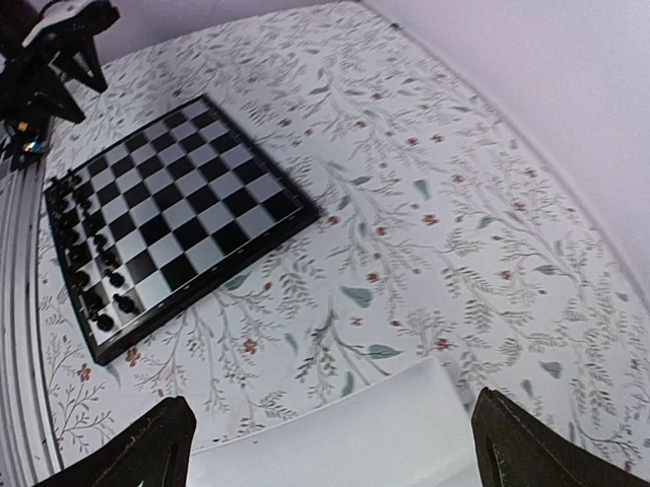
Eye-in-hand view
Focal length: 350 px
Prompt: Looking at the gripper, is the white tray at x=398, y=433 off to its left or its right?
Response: right

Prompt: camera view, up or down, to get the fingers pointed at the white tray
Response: down

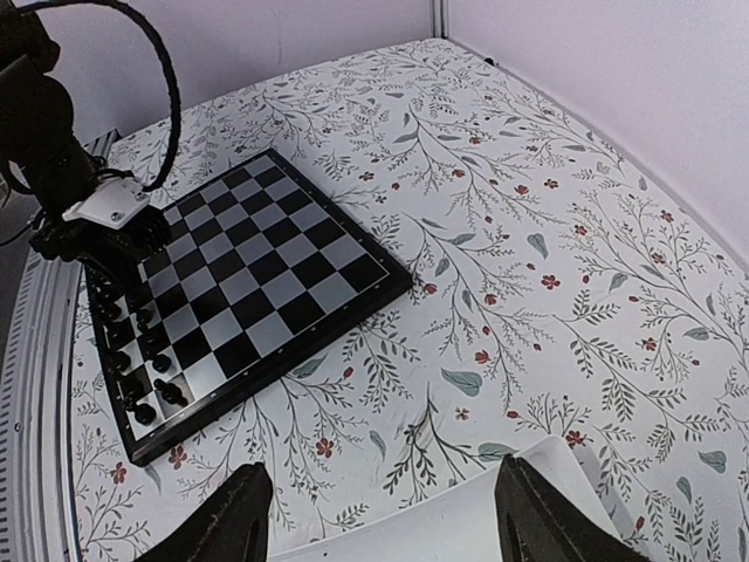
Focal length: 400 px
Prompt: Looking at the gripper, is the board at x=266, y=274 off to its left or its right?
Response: left

